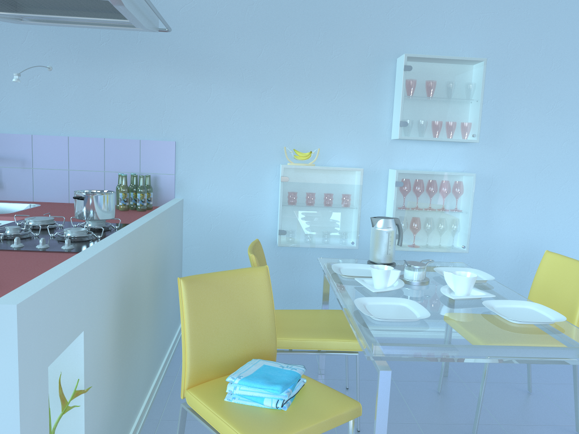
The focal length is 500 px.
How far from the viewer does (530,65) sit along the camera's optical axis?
2873mm

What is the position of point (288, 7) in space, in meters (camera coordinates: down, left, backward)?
(-1.15, 0.00, -2.76)

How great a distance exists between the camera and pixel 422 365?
2.66m

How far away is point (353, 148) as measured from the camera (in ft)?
9.46

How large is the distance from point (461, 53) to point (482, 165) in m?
0.65

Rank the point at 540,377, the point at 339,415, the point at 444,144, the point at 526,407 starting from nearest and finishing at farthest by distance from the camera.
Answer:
the point at 339,415 → the point at 526,407 → the point at 540,377 → the point at 444,144

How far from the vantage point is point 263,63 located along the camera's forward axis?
2.79m

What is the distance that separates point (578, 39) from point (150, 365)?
288cm

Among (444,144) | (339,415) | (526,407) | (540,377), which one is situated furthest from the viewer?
(444,144)

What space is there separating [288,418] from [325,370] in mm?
1216

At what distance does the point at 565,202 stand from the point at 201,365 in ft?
8.08

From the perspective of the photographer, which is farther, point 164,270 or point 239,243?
point 239,243

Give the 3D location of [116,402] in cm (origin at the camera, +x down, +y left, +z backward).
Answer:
(60, 56, -162)

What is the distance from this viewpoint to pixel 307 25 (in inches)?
109

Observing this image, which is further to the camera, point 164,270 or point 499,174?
point 499,174

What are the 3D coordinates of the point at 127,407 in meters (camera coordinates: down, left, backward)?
(0.67, 0.57, -1.77)

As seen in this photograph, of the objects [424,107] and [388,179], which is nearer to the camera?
[424,107]

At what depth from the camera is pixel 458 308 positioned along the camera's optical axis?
172 centimetres

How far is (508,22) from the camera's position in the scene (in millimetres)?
2834

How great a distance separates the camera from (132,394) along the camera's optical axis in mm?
1824

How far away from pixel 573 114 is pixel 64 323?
292 centimetres

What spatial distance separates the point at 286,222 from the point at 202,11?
1.24m

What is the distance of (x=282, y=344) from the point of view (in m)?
1.96
